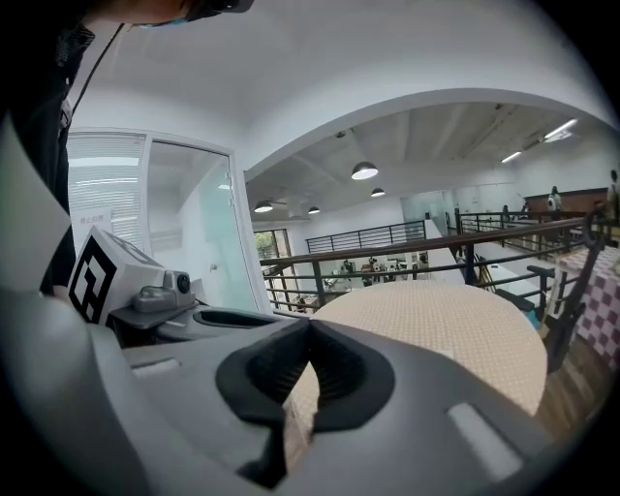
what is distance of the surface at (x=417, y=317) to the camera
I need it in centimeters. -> approximately 53.1 centimeters
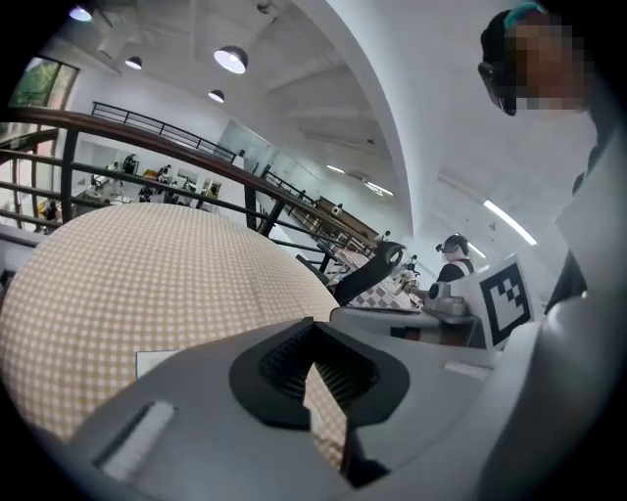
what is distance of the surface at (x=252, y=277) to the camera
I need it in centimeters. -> approximately 46.6 centimeters
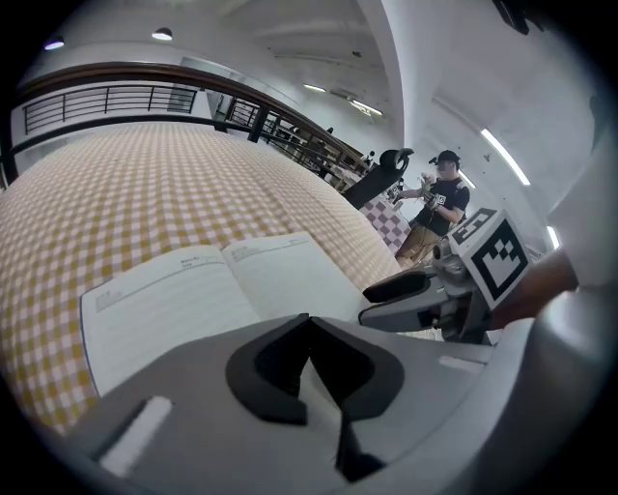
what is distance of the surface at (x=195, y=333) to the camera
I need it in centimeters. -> approximately 9.0 centimeters
